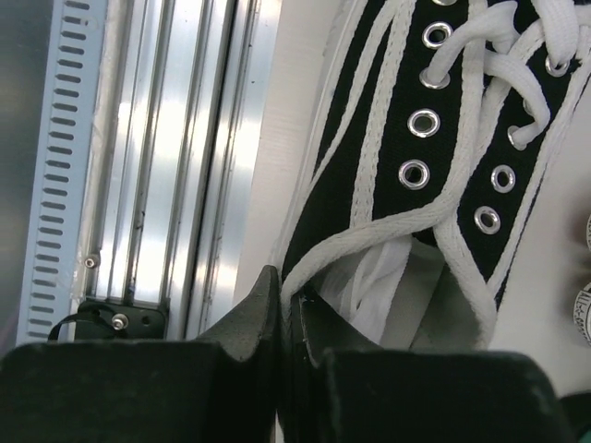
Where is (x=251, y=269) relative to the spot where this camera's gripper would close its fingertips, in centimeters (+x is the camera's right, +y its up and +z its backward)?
(-3.2, -1.7, -15.0)

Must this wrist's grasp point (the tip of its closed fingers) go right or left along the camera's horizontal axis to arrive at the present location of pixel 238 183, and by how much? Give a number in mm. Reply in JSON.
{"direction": "left", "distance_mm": 42}

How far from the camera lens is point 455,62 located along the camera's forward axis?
0.382 feet

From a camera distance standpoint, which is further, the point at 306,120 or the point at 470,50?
the point at 306,120

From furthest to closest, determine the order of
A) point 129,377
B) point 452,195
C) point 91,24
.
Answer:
point 91,24, point 452,195, point 129,377

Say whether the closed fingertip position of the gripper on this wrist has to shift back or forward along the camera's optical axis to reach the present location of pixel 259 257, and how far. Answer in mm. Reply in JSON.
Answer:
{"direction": "forward", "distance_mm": 150}

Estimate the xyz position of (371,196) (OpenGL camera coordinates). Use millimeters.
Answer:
(24, 9, -114)

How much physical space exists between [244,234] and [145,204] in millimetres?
83

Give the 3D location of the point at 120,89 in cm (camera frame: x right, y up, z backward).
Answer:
(-13.6, 10.5, -27.8)

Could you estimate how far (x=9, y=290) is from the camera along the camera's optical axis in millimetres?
288

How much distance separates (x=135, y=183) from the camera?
28.6 cm

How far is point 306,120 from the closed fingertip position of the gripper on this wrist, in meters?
0.175

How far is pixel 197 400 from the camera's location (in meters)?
0.031

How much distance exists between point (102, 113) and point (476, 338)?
29.1 centimetres

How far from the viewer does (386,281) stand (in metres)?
0.120

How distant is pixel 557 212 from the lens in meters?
0.308

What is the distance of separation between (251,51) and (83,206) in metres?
0.180

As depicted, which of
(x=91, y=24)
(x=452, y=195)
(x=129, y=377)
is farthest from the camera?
(x=91, y=24)

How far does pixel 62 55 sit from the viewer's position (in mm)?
273

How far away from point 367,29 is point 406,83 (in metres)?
0.025

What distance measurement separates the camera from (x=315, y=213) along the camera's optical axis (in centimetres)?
12.2

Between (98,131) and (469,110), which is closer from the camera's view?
(469,110)

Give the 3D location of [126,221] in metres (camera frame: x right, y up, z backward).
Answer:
(-0.135, 0.002, -0.289)

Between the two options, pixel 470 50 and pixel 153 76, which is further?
pixel 153 76

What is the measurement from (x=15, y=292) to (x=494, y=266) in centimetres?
34.0

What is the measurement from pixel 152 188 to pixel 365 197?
0.222 metres

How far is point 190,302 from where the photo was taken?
0.302m
